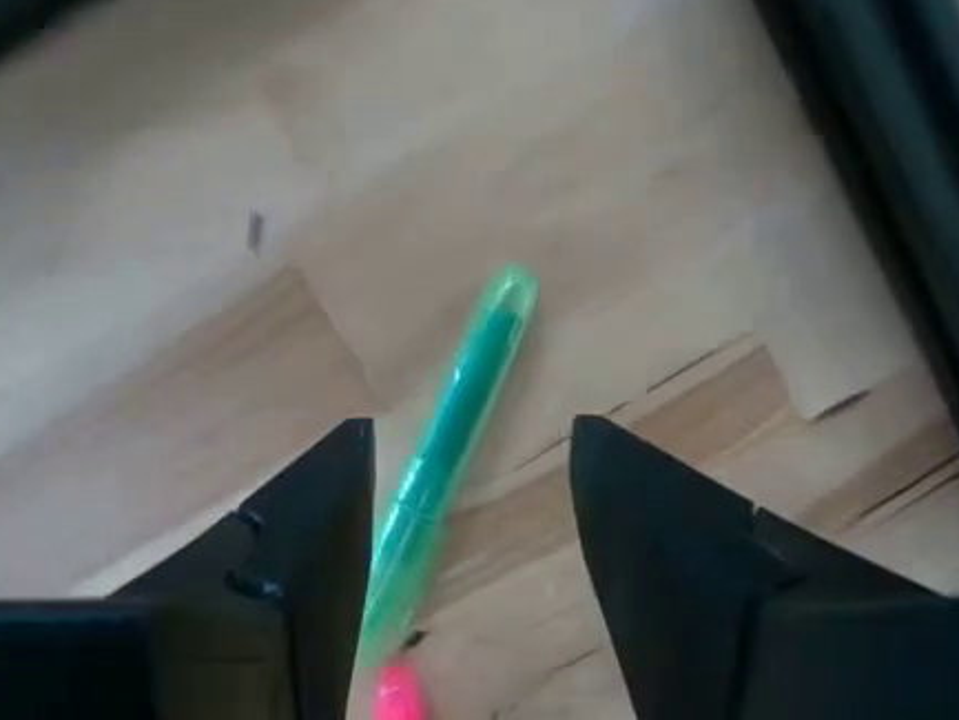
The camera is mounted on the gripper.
Relative to the gripper, how far over to the left or right is the green capped marker at (446, 437)? Answer in millimeters.
Answer:
left by 3
How far from the camera would you say the green capped marker at (446, 437) is? Answer in millimeters. Number only.
Answer:
147
